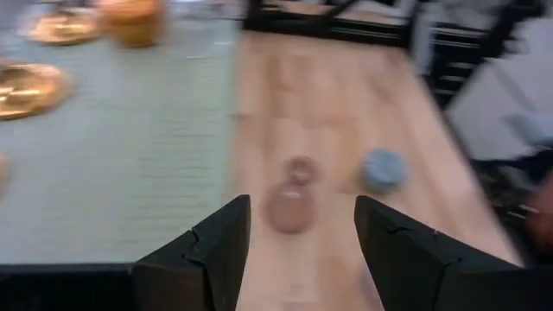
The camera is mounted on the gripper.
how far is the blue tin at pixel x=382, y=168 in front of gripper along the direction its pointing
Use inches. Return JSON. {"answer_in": 10.1}
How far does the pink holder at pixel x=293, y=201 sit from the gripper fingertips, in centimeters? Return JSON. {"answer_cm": 27.3}
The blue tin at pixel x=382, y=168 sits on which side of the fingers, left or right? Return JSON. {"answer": "right"}
